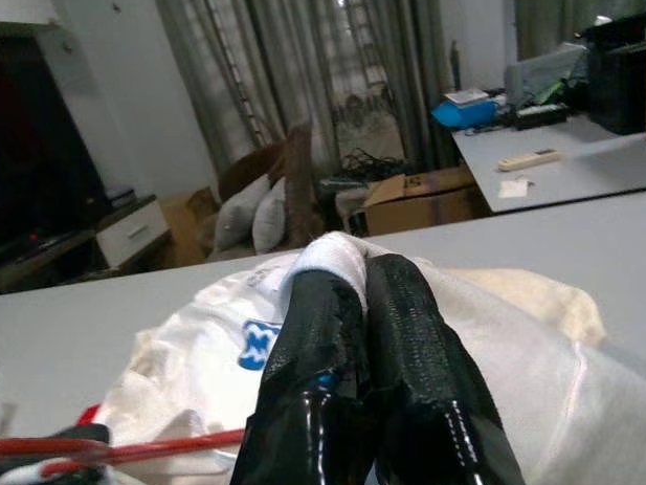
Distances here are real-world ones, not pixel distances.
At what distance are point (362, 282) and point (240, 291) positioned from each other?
32.2cm

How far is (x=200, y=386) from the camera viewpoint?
320mm

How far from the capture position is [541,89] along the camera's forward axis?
1.360 metres

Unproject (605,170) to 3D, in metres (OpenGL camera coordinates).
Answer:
(0.552, 0.141, -0.821)

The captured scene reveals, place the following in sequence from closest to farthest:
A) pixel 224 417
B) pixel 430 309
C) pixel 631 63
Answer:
pixel 430 309 → pixel 224 417 → pixel 631 63

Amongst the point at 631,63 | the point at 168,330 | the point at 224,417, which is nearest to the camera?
the point at 224,417

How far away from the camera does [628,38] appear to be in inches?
38.67

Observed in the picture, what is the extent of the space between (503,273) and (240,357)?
0.275 metres

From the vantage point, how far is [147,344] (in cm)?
43.9

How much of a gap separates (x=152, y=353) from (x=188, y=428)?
18.3cm

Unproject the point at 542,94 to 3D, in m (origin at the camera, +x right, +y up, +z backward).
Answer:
(0.704, 0.474, -1.343)

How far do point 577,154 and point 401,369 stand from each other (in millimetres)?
1056

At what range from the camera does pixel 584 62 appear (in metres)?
1.249

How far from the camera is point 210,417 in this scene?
293mm

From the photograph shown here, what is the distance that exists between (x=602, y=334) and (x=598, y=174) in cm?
61.3

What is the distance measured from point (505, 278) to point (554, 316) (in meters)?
0.076

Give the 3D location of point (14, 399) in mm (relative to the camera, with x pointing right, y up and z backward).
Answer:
(-415, -211, -571)

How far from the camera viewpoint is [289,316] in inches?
2.94

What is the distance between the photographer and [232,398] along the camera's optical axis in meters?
0.303

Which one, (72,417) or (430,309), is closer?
(430,309)

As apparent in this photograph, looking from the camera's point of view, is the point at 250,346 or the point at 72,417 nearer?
the point at 250,346

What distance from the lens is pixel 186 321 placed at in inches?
16.07

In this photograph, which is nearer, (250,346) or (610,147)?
(250,346)
